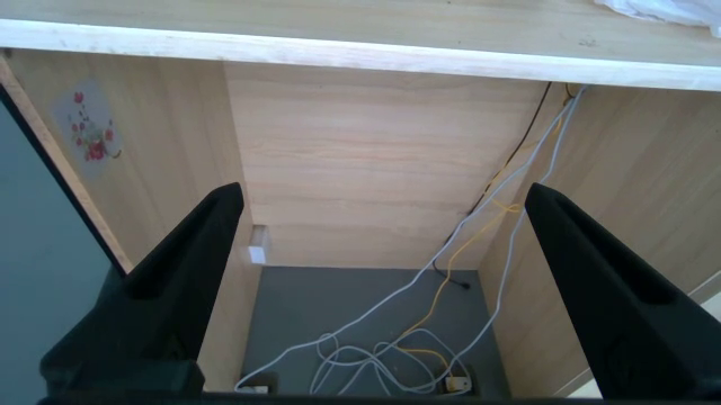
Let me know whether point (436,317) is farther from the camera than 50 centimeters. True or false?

True

